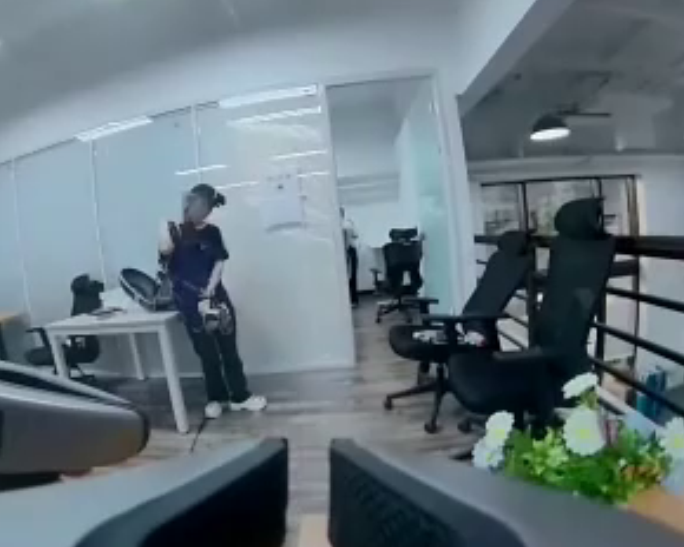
Which sits further from the lens, pixel [114, 371] or pixel [387, 201]?
[A] pixel [387, 201]
[B] pixel [114, 371]
=> A
Which sits further from the lens, pixel [204, 203] or pixel [604, 71]?
[A] pixel [204, 203]
[B] pixel [604, 71]
=> B
Estimate depth: pixel [255, 126].
[A] 1.52 metres
[B] 2.72 metres
[C] 0.84 metres
=> B
Where along the depth axis is pixel [67, 248], counting from the camera?
[A] 6.14 metres
[B] 13.21 metres
[C] 1.33 metres
[D] 2.85 metres
=> D
How far is pixel [69, 126] from where the picture was taken?
[A] 7.72 metres
[B] 1.64 metres
[C] 2.75 metres
[D] 4.60 metres
=> C
